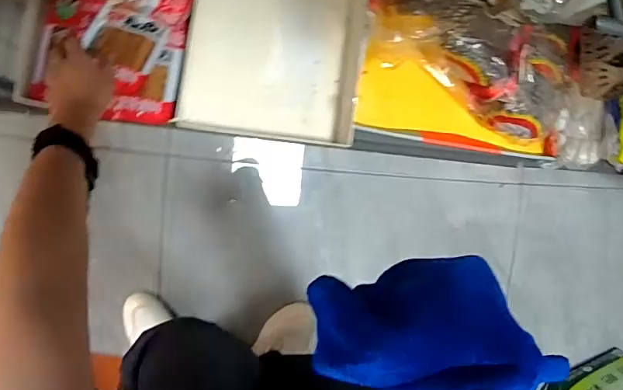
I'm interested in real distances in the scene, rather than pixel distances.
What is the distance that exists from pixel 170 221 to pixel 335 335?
588 mm

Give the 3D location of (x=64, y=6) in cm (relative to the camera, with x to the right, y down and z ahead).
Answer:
(-37.9, -26.9, 61.2)

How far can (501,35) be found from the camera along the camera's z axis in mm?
662

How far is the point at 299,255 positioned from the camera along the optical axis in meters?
0.94

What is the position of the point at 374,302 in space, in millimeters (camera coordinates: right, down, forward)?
(42, 75, 325)

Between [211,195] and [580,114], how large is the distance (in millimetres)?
705

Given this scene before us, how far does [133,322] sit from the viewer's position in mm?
799

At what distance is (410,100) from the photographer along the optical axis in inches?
33.40

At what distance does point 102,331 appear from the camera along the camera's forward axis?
81.9cm

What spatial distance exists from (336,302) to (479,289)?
0.351 ft

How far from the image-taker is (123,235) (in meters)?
0.83

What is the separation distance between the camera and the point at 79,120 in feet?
1.45

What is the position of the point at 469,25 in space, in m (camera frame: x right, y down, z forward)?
(0.240, -0.252, 0.663)

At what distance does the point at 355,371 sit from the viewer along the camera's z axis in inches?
13.35

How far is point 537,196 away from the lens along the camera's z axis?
3.538 ft
